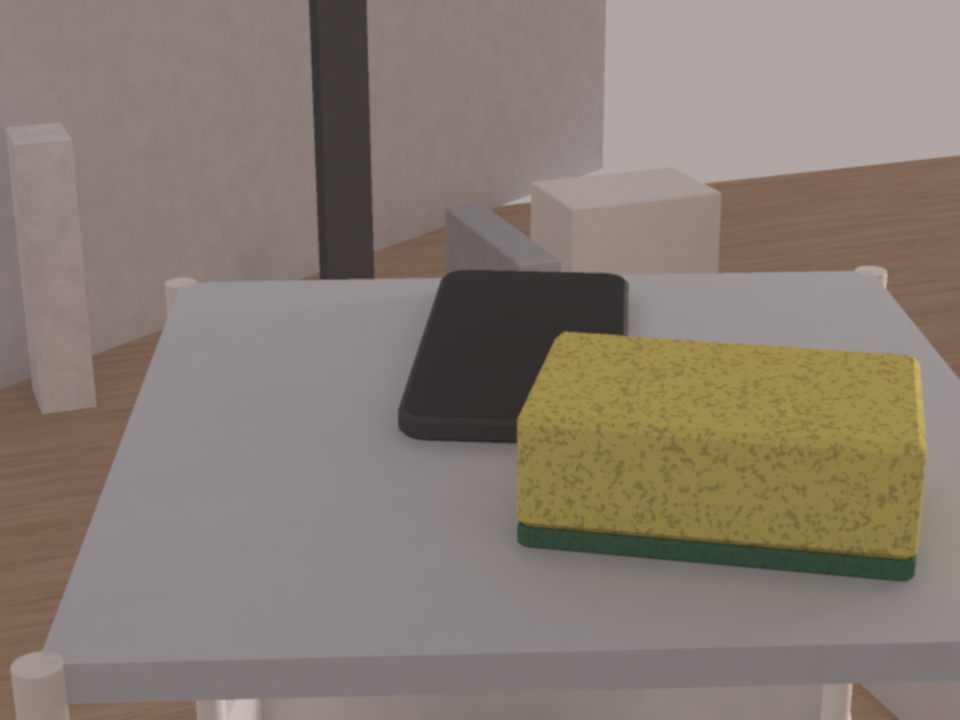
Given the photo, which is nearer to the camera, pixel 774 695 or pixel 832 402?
pixel 832 402

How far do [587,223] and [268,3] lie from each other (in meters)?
1.553

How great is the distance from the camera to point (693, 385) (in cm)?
47.1

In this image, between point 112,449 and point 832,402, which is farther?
point 112,449

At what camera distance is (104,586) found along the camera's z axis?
1.465 ft

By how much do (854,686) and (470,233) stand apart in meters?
1.121

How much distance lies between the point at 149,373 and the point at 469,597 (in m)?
0.191

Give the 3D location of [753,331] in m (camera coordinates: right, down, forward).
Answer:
(0.098, -0.010, 0.621)

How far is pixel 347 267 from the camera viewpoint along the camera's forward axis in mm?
2739

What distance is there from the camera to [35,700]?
407mm

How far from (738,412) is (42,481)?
11.761ft

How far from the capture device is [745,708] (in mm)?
1081

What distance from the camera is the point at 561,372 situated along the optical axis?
48.1 cm

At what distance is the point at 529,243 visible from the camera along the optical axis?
327.8 cm

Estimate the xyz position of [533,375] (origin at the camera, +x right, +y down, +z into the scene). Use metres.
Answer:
(0.017, 0.005, 0.560)

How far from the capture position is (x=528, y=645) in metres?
0.418

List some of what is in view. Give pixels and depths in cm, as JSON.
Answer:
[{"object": "phone", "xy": [498, 347], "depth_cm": 58.4}]

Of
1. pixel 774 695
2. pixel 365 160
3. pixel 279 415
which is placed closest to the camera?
pixel 279 415
